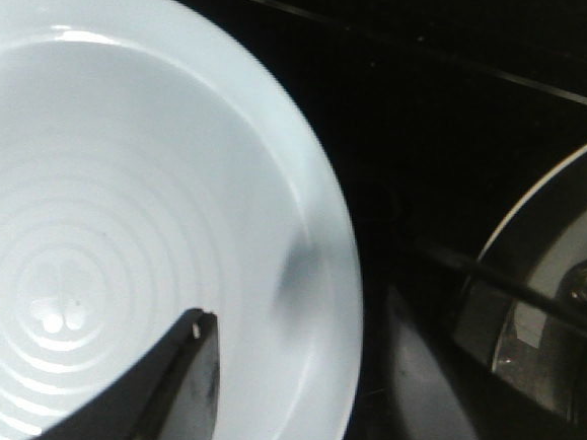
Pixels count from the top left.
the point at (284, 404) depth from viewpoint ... 14 cm.
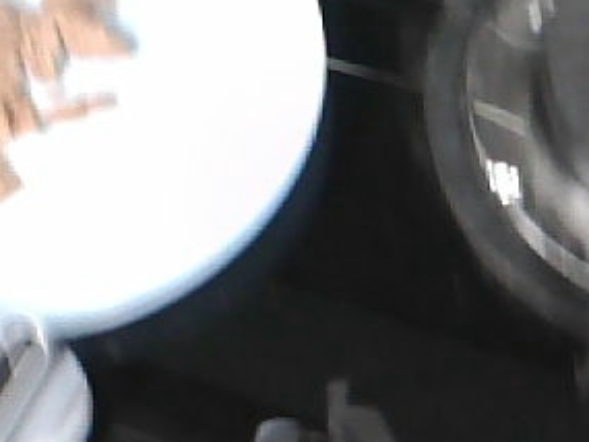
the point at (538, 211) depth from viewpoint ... 32 cm.
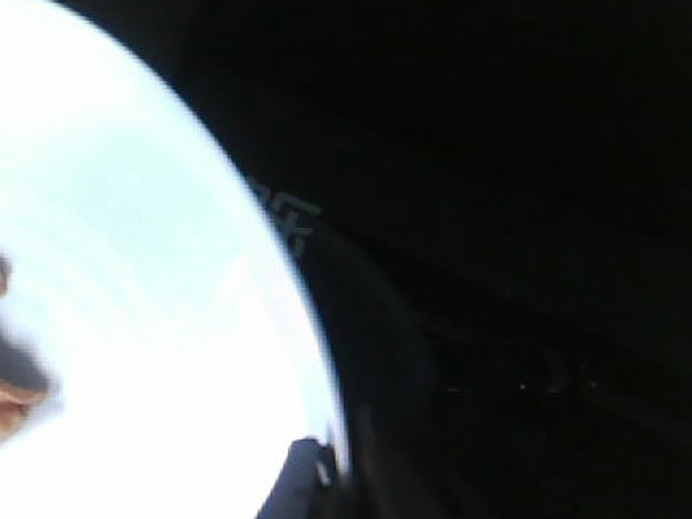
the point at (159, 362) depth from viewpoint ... 14 cm.
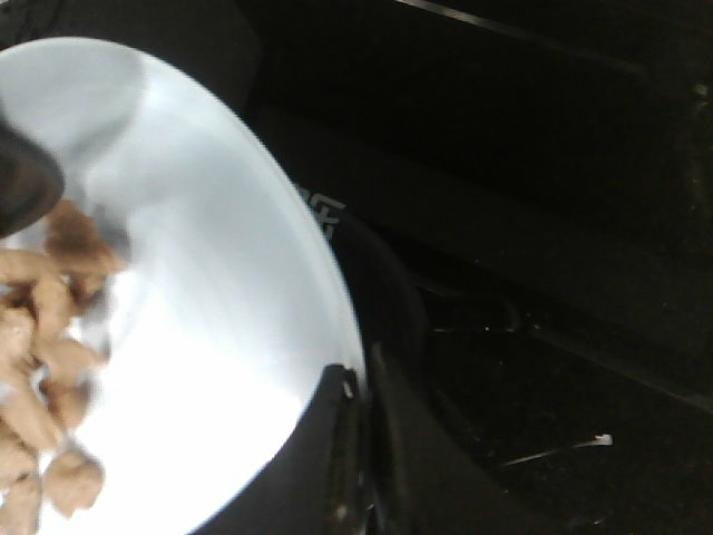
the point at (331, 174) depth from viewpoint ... 21 cm.
